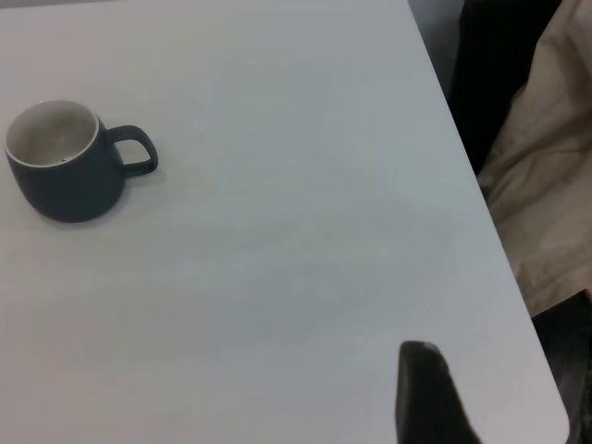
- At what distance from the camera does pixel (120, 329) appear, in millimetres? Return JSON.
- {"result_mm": 498}
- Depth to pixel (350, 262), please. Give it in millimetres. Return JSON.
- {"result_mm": 540}
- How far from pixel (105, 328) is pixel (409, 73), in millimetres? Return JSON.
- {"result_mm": 445}
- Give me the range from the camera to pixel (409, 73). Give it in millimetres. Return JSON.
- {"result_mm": 675}
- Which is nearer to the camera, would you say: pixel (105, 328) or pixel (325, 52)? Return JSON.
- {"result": "pixel (105, 328)"}
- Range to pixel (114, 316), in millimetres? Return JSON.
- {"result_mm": 504}
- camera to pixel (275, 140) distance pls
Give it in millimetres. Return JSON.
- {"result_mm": 615}
